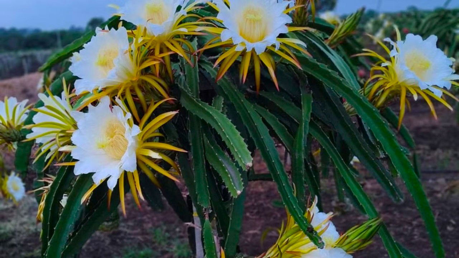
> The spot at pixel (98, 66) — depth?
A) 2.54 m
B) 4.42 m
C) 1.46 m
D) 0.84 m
C
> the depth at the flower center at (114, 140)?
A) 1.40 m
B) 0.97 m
A
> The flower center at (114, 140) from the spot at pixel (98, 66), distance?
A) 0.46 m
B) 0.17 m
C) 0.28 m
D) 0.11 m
B
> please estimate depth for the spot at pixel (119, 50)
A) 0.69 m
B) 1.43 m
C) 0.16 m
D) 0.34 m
B
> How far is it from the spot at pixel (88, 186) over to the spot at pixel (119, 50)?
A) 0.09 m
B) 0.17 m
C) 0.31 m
C
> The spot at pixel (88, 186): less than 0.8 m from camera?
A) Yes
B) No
B
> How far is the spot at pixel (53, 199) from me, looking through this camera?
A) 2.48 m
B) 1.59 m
B
